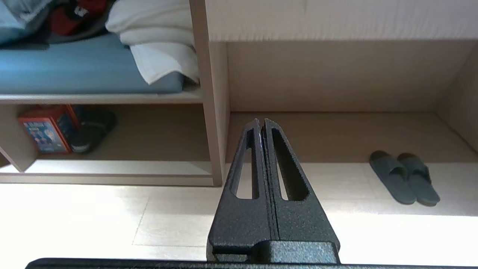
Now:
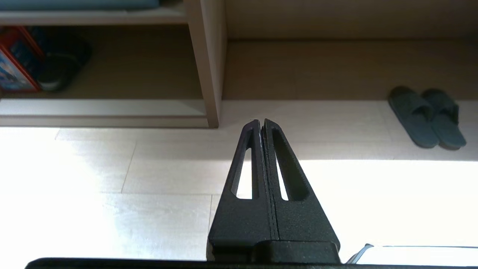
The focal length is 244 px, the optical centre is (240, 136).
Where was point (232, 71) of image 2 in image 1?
[234, 138]
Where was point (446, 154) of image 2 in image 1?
[424, 210]
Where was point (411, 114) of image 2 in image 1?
[389, 174]
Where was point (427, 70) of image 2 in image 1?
[400, 137]
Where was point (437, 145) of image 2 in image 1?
[415, 201]
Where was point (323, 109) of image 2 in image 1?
[313, 170]
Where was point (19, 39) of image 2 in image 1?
[64, 112]
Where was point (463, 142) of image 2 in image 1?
[438, 199]
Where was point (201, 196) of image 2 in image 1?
[205, 248]
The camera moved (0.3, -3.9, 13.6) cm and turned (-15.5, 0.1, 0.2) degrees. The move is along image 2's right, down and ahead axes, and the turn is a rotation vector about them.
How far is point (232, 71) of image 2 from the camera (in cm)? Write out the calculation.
Same point in image 1: (234, 138)
Lens distortion: small
With the camera's turn undone = (234, 138) rotated by (15.5, -0.1, -0.2) degrees = (233, 71)
Disparity in x = 233 − 232 = 1 px, too small to triangulate
Estimated depth ≈ 103.9 cm
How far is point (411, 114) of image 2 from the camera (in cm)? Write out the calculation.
Same point in image 1: (389, 174)
Lens distortion: small
With the camera's turn undone = (389, 174) rotated by (15.5, -0.1, -0.2) degrees = (388, 107)
Disparity in x = 388 − 411 = -23 px
Pixels from centre = 388 − 240 = 148 px
Depth = (focal length × move right − pixels from centre × move ahead) / disparity = (244 × 0.3 − 148 × 13.6) / (-23) = (73.2 − 2012.8) / (-23) = -1939.6 / (-23) = 84.3 cm
